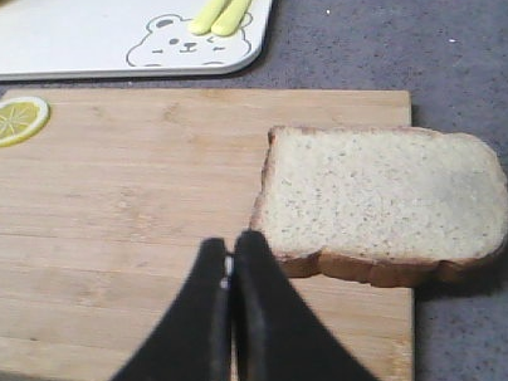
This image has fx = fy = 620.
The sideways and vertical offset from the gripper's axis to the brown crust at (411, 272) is 8.7 cm to the right and 11.2 cm down.
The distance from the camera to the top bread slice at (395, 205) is 33.8 cm.
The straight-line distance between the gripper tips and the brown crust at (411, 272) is 21.8 cm.
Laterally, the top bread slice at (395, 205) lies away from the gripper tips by 8.7 cm to the right.
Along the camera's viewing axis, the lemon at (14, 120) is 47.7 cm out.
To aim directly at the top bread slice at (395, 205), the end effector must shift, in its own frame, down.
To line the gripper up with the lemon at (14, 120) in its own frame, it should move 16.9 cm to the left and 10.2 cm down.
